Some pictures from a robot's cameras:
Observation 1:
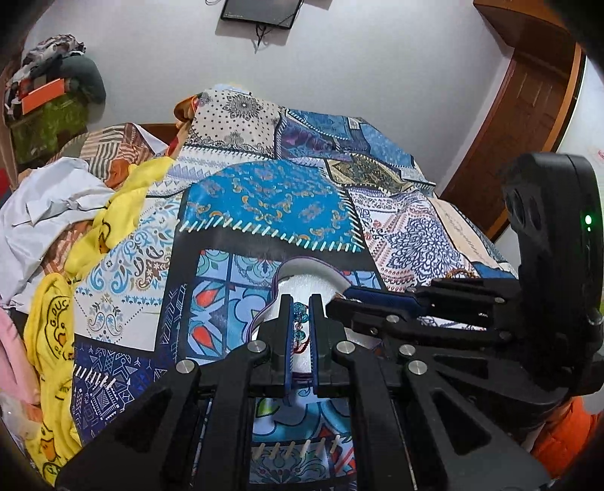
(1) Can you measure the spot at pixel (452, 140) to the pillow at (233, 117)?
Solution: approx 2.059 m
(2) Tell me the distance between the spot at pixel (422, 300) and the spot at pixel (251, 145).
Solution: Just about 0.482 m.
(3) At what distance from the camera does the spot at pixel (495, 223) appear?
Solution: About 1.009 m.
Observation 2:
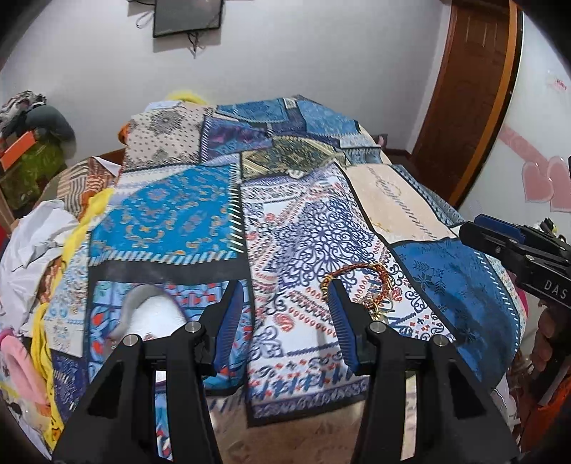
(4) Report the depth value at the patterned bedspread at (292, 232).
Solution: The depth is 0.258 m.
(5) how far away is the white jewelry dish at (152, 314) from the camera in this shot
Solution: Roughly 0.160 m from the viewpoint.
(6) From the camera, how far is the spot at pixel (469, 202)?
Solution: Roughly 0.941 m.
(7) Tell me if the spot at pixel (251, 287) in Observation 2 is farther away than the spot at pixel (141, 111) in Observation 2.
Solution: no
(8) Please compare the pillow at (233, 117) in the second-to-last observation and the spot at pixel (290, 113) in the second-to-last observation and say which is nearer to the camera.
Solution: The pillow at (233, 117) in the second-to-last observation is in front.
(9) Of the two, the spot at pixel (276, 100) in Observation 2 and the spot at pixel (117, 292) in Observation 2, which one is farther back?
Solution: My answer is the spot at pixel (276, 100) in Observation 2.
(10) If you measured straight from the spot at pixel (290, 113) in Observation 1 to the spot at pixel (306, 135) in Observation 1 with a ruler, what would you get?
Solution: It's about 0.100 m.
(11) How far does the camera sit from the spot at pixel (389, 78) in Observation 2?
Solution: The spot at pixel (389, 78) in Observation 2 sits about 1.328 m away.
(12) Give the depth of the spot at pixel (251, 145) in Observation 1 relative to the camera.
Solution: About 0.489 m.
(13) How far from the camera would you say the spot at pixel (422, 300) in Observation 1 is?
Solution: Its depth is about 0.133 m.
